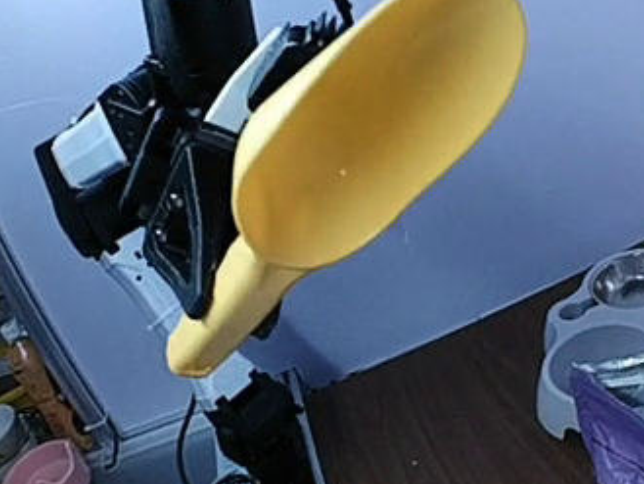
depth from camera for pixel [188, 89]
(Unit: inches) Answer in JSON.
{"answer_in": 14.6}
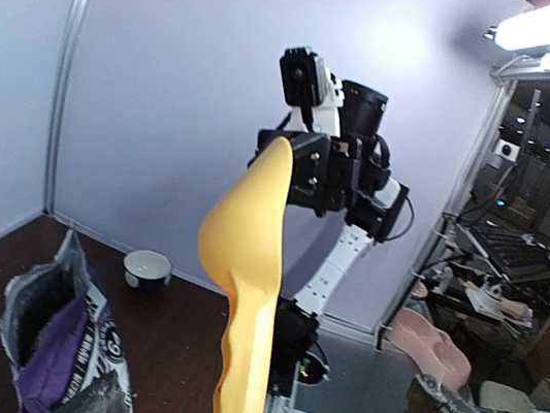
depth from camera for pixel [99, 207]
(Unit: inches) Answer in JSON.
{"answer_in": 35.0}
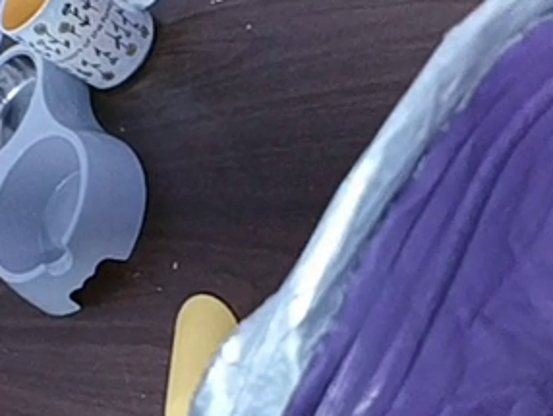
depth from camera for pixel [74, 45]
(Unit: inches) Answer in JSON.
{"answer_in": 20.6}
